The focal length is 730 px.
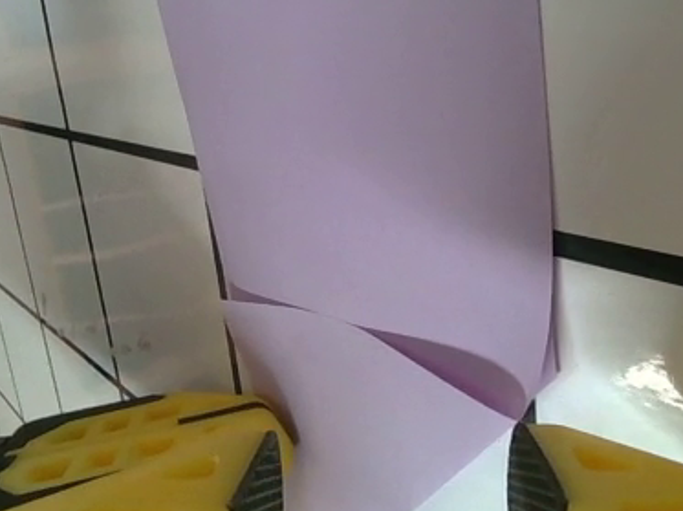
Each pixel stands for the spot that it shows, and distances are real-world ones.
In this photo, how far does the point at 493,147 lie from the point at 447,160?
0.41 inches

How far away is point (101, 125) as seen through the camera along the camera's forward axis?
233 millimetres

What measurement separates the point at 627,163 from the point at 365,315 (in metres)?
0.069

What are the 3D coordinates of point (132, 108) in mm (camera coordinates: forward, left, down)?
(210, 60, -43)

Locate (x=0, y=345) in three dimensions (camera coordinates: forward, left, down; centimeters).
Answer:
(47.0, 21.4, 5.6)

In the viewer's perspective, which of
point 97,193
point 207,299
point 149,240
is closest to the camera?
point 207,299

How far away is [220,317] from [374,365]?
0.066 m

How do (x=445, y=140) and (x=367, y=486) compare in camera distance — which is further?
(x=367, y=486)

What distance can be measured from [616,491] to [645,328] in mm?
32

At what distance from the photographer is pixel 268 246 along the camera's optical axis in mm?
170

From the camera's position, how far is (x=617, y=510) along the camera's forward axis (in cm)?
6.9

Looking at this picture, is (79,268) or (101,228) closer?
(101,228)

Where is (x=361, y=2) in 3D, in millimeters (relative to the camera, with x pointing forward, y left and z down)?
(121, -3, -43)

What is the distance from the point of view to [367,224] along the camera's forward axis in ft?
0.455

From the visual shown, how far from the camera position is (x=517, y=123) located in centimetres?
10.3

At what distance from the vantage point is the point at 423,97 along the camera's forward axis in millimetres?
117

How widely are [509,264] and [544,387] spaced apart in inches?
0.80

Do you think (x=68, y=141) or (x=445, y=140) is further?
(x=68, y=141)

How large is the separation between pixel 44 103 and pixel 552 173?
225mm

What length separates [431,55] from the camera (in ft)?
0.369

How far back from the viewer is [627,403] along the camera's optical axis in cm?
10.3

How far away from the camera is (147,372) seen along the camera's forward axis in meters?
0.263

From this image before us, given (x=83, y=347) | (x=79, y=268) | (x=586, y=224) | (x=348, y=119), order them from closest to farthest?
(x=586, y=224) → (x=348, y=119) → (x=79, y=268) → (x=83, y=347)
